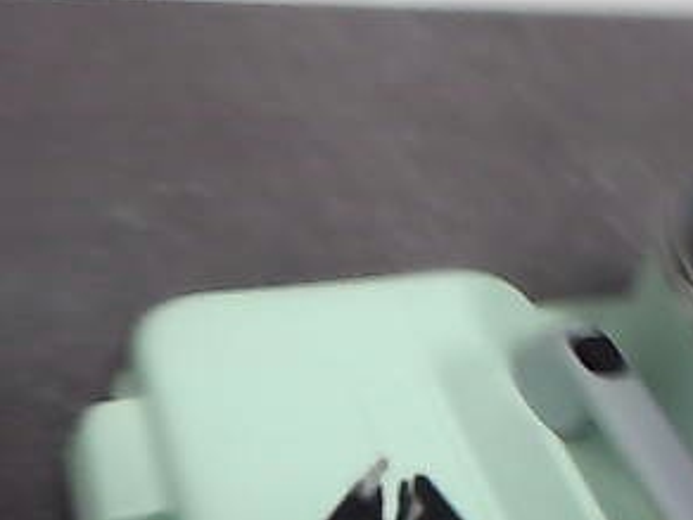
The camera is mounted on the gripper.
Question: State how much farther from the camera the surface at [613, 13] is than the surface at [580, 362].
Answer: It's 51.2 centimetres deeper.

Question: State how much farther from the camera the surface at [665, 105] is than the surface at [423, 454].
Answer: It's 41.1 centimetres deeper.

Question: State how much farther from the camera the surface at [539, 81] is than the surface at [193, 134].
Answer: It's 13.8 centimetres deeper.

